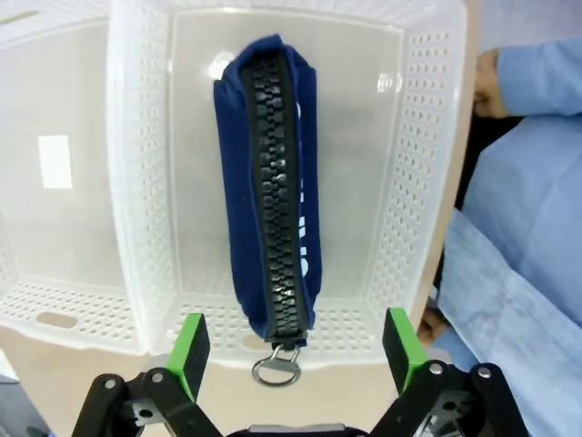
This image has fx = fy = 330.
Q: Estimate the camera's range to the navy pouch at pixel <269, 182>.
A) 17.4 cm
B) 9.9 cm
A: A) 17.4 cm
Q: Check which of the surface at <144, 83> and the surface at <36, 325> is farther from the camera.
A) the surface at <144, 83>
B) the surface at <36, 325>
A: B) the surface at <36, 325>
Q: Checking: how far is the surface at <483, 92> from my camera right now?
A) 22.7 cm
B) 33.2 cm
A: B) 33.2 cm
Q: I want to know how far the navy pouch at pixel <269, 182> is from the surface at <144, 83>.
A) 35.7 cm
B) 6.9 cm
C) 20.6 cm
D) 11.9 cm
A: D) 11.9 cm
Q: Guess how far the surface at <303, 309> is from the lens.
A) 33.2 cm
B) 21.3 cm
A: B) 21.3 cm
